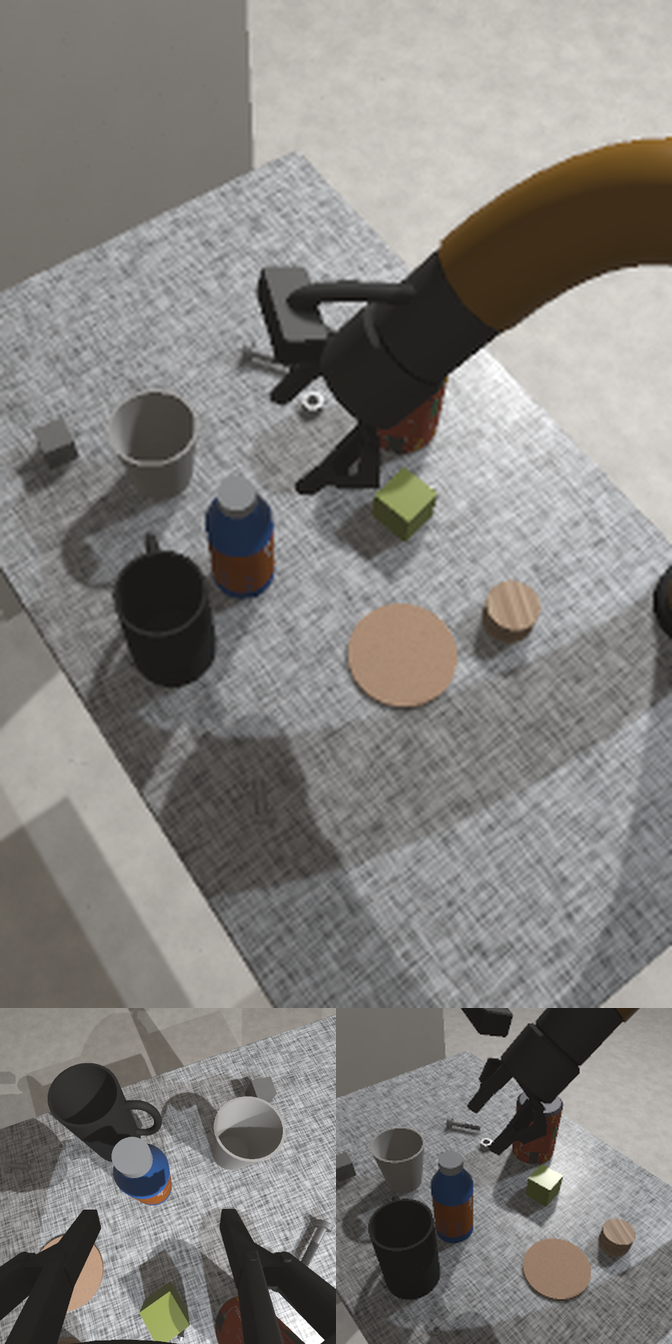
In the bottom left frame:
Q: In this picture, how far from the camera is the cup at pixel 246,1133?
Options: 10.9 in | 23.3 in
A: 10.9 in
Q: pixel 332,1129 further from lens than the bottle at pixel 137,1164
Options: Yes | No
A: Yes
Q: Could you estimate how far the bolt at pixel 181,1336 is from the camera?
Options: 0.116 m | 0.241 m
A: 0.241 m
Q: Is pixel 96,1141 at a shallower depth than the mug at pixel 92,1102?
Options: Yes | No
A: Yes
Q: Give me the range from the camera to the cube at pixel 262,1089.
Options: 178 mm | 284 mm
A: 284 mm
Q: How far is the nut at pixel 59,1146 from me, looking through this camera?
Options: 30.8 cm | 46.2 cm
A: 30.8 cm
